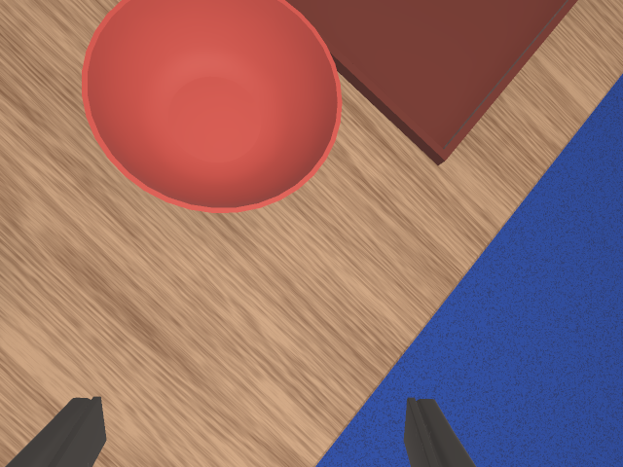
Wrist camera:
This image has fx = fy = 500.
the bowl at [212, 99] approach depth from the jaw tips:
253 millimeters.
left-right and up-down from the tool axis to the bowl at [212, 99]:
49 millimeters to the left and 60 millimeters up.
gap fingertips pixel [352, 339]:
224 millimeters.
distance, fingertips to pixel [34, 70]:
298 millimeters.
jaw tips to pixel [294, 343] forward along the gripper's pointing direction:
190 millimeters.
